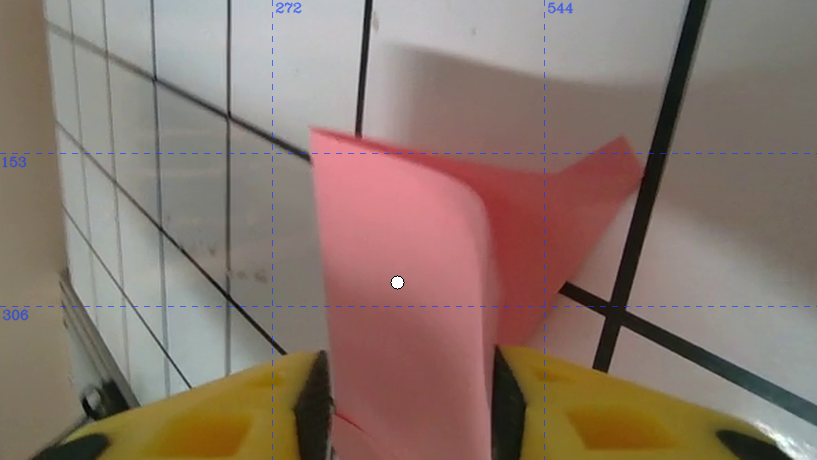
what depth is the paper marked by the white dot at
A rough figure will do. about 5 inches
